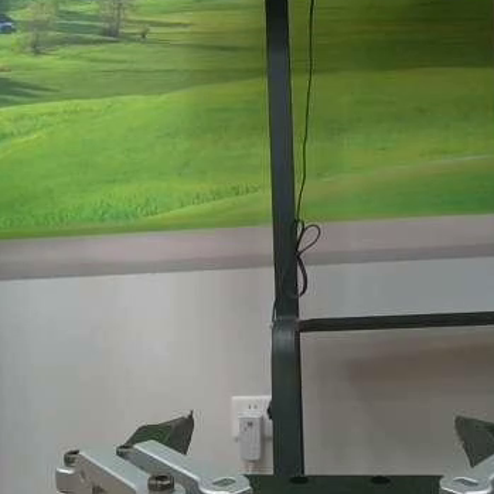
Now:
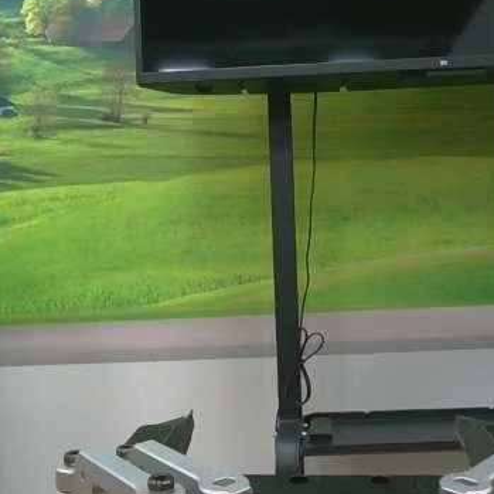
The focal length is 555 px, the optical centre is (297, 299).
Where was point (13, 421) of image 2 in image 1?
[11, 334]
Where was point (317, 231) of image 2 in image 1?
[314, 141]
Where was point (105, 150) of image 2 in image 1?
[103, 65]
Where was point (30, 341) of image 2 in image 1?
[28, 255]
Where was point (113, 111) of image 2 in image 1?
[112, 25]
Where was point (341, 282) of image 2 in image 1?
[338, 192]
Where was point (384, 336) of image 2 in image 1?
[381, 245]
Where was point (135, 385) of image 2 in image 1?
[132, 297]
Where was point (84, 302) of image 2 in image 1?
[82, 215]
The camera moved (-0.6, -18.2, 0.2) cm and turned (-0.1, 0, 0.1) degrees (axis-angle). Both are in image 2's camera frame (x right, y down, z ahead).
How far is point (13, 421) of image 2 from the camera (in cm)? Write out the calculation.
In image 1: (11, 334)
Lens distortion: small
Corrected for the turn = (11, 334) rotated by (0.1, 0, -0.1) degrees = (11, 334)
Shift in y = 334 − 421 = -87 px
Pixels from centre = 334 − 299 = 35 px
Depth = (focal length × move down − pixels from centre × move ahead) ÷ shift = (555 × (-18.2) − 35 × 0.2) ÷ (-87) = (-10101 − 7) ÷ (-87) = -10108 ÷ (-87) = 116.2 cm
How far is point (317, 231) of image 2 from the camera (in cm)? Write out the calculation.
In image 1: (314, 141)
Lens distortion: small
Corrected for the turn = (314, 141) rotated by (0.1, 0, -0.1) degrees = (314, 140)
Shift in y = 140 − 231 = -91 px
Pixels from centre = 140 − 299 = -159 px
Depth = (focal length × move down − pixels from centre × move ahead) ÷ shift = (555 × (-18.2) − (-159) × 0.2) ÷ (-91) = (-10101 − (-31.8)) ÷ (-91) = -10069.2 ÷ (-91) = 110.7 cm
